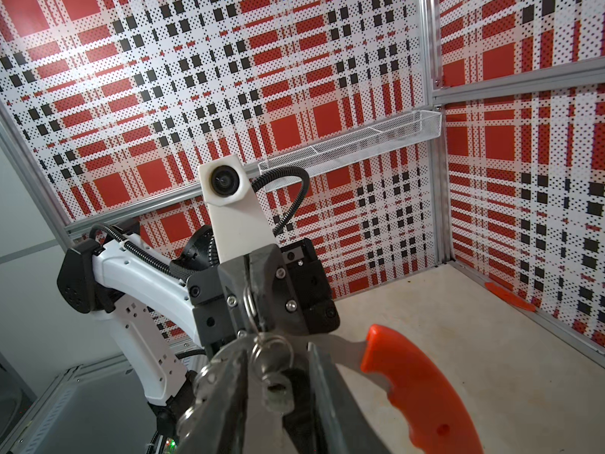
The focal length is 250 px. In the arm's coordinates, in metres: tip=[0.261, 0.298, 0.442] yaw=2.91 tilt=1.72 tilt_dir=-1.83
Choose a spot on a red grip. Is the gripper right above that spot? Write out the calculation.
Red grip: pixel (445, 434)
Spot straight below the gripper: below the image
Error right in the image ≈ 0.068 m
Error up in the image ≈ 0.012 m
Image right, in the arm's axes = (cos(yaw), sin(yaw)) = (cos(2.91), sin(2.91)) = (-0.973, 0.230)
Image up, in the arm's axes = (-sin(yaw), cos(yaw)) = (-0.230, -0.973)
Move = error right * image right + error up * image up = 0.068 * (-0.973, 0.230) + 0.012 * (-0.230, -0.973) = (-0.069, 0.004) m
New position = tip + move = (0.261, 0.298) + (-0.069, 0.004) = (0.192, 0.302) m
Distance to move = sqrt((-0.069)^2 + 0.004^2) = 0.069 m
Lined up (within 0.02 m)? 0.069 >= 0.02, so no
